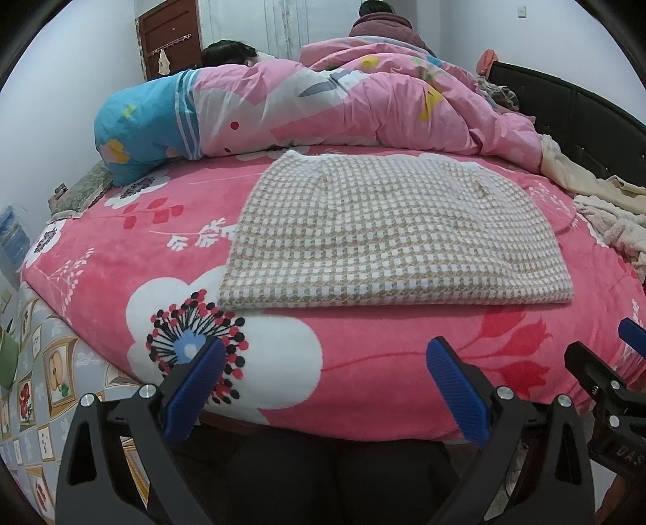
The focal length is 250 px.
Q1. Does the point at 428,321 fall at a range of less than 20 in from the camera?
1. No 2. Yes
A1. 2.

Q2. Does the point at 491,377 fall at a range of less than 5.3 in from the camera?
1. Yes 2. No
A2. 2.

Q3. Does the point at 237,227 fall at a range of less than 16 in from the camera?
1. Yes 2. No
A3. 1.

